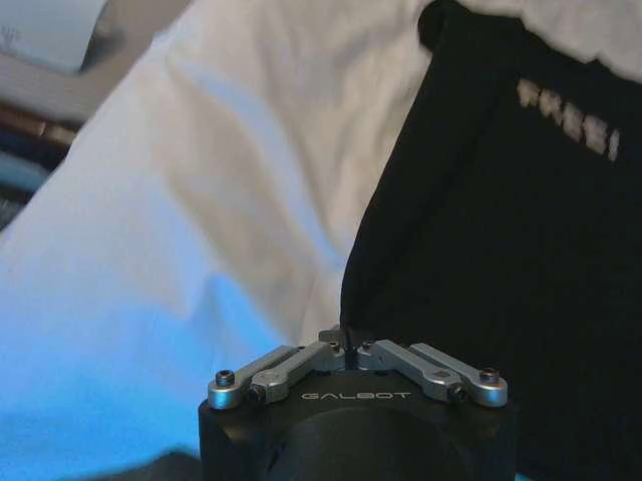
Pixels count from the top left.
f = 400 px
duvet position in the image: 202,221
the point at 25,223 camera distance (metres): 0.269
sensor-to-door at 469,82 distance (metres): not found
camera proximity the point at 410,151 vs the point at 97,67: point at 410,151
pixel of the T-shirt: 502,261
